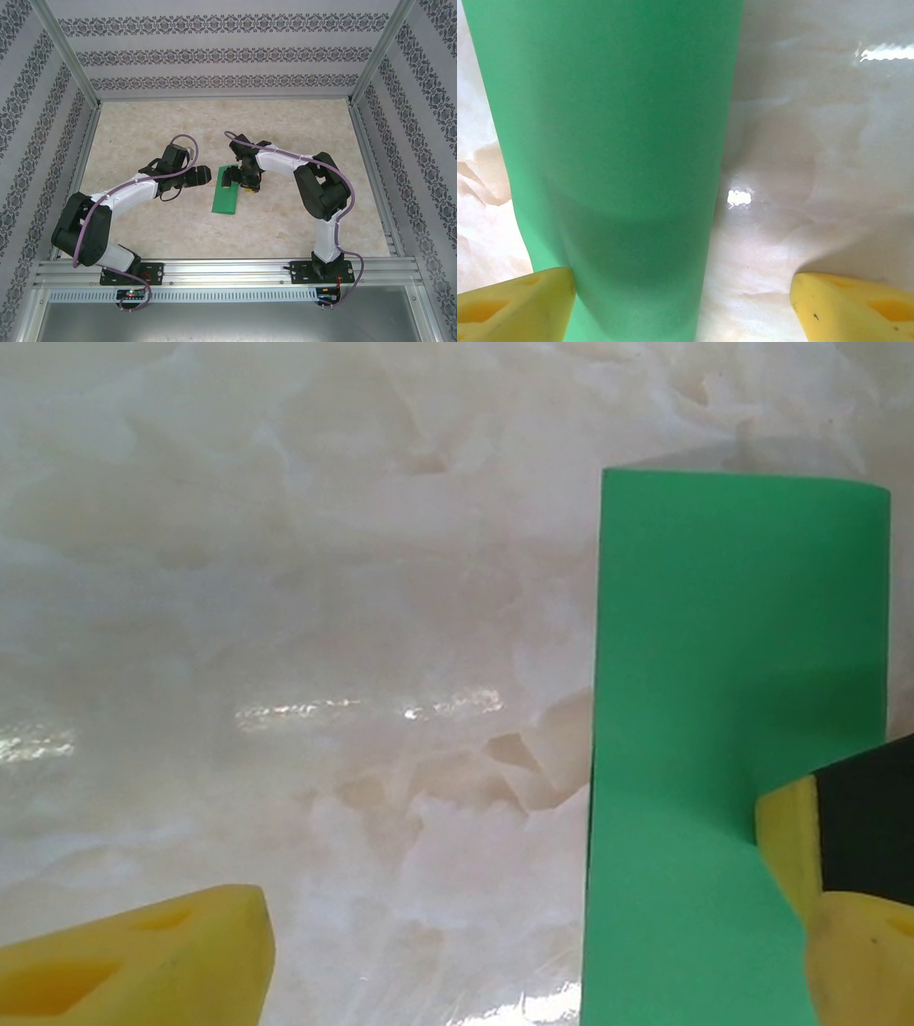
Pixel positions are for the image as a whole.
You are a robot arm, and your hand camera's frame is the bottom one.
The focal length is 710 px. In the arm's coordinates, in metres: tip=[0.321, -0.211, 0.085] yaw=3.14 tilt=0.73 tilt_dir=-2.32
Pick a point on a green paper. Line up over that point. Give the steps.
Green paper: pixel (726, 770)
Spot straight below the gripper: (371, 836)
Gap right in the image ≈ 0.100 m
Gap up in the image ≈ 0.010 m
Image right, in the arm's axes = (cos(yaw), sin(yaw)) = (cos(3.14), sin(3.14)) = (-1.000, 0.002)
Image up, in the arm's axes = (-sin(yaw), cos(yaw)) = (-0.002, -1.000)
Move = gap right × image right + gap up × image up = 0.100 × (-1.000, 0.002) + 0.010 × (-0.002, -1.000) = (-0.100, -0.010) m
Target = tip + move = (0.321, -0.211) + (-0.100, -0.010) = (0.221, -0.221) m
Length of the move = √((-0.100)² + (-0.010)²) = 0.100 m
Lined up already (within 0.02 m)? 0.100 ≥ 0.02, so no
